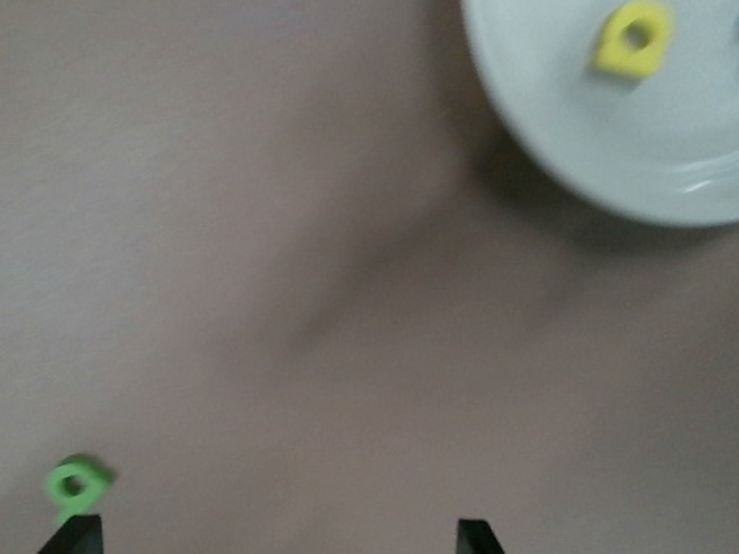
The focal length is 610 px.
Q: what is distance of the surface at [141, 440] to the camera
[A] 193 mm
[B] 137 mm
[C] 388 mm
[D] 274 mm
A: D
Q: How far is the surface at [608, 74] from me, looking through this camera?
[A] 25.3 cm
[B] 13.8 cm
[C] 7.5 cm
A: A
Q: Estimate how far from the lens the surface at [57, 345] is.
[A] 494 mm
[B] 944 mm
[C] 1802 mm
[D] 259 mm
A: D
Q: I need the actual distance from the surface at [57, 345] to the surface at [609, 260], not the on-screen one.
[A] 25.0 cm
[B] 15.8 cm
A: A
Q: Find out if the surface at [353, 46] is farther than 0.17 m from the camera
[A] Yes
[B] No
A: A
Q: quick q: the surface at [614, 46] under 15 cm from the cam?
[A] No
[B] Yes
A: A
